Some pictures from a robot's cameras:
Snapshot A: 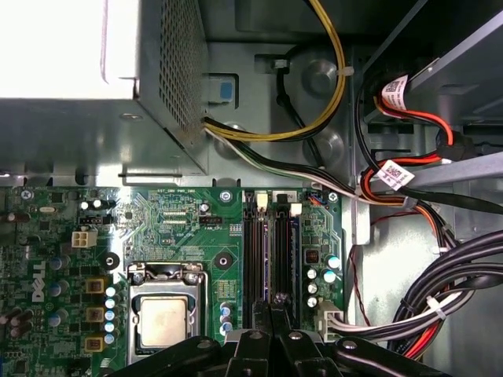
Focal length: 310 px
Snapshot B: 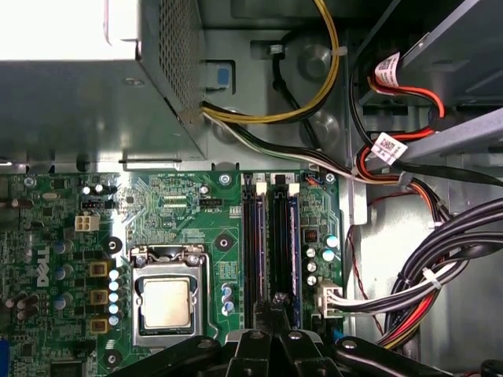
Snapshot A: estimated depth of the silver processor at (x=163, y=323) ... 0.198 m
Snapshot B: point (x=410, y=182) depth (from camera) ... 0.192 m
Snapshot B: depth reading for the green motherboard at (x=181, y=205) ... 0.214 m
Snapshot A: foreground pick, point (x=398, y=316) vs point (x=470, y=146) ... point (x=470, y=146)
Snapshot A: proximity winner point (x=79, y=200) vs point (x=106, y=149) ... point (x=106, y=149)
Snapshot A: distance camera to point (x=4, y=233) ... 0.204 m
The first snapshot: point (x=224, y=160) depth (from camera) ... 0.222 m
